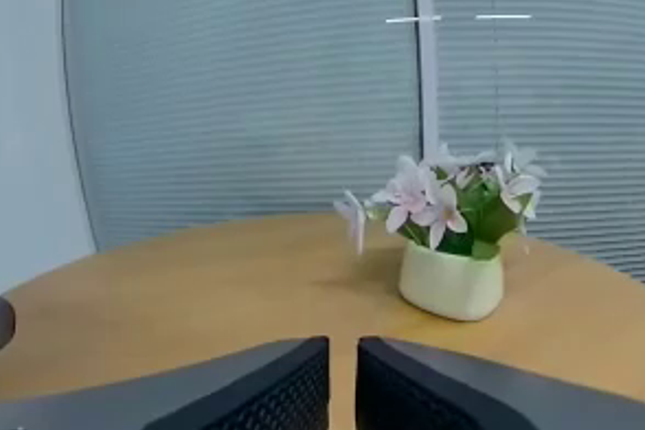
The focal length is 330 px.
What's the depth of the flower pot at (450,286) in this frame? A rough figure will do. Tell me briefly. The camera is 34 centimeters from the flower pot at (450,286).
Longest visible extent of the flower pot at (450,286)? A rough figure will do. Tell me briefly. It's 12 centimeters long.
